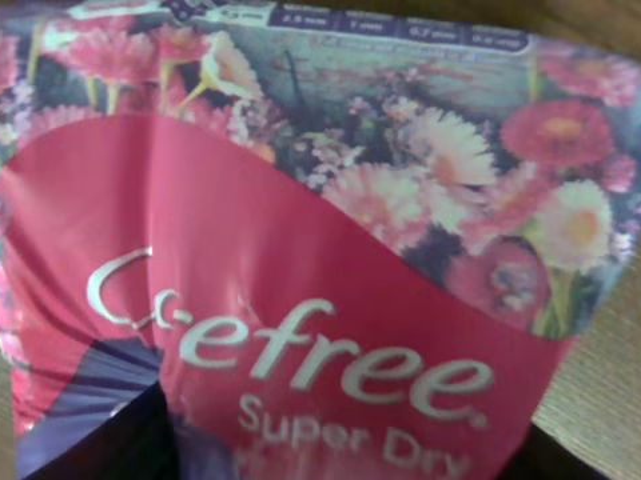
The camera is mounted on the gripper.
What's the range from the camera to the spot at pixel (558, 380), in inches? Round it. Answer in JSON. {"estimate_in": 5}
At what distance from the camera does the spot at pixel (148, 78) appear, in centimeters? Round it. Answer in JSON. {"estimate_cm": 7}
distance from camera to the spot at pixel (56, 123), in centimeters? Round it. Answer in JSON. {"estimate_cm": 7}
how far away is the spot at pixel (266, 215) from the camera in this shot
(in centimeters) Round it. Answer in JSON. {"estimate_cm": 6}
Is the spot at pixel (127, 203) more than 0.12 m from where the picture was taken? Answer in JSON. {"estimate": false}
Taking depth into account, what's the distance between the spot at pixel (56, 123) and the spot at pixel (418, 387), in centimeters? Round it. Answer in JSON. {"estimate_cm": 7}
